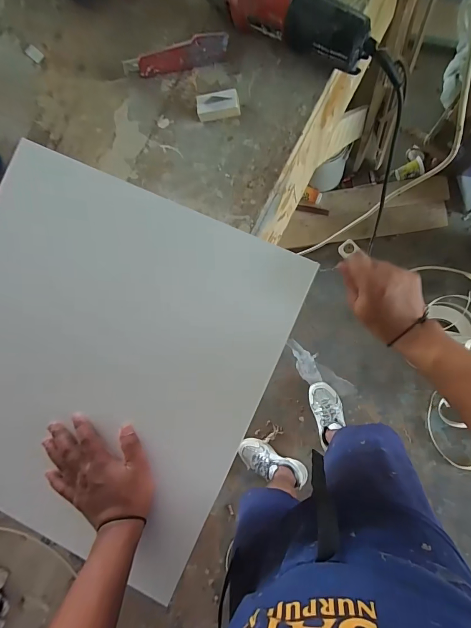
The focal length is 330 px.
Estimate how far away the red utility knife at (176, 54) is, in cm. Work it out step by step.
Opposite edges: (123, 70), (227, 43)
Real span across the line of sight ≈ 14.7 cm
Span in pixels = √((227 − 123)² + (70 − 43)²) = 107 px
Distance = focal length × real span / span in pixels = 330 × 14.7 / 107 = 45.3 cm
